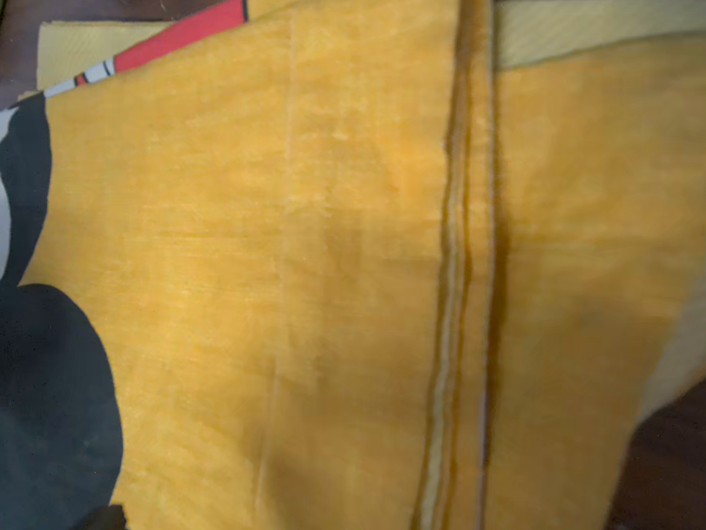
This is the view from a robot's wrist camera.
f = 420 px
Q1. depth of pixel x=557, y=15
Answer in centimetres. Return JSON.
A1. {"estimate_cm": 10.6}

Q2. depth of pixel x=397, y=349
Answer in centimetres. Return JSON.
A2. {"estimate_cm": 10.1}

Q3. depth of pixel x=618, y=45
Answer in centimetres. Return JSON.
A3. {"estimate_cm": 9.9}

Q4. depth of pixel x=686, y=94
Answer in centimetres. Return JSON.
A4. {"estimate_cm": 9.4}

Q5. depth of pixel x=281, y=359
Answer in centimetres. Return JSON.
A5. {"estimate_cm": 11.4}

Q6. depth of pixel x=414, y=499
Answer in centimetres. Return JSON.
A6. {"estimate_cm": 9.7}

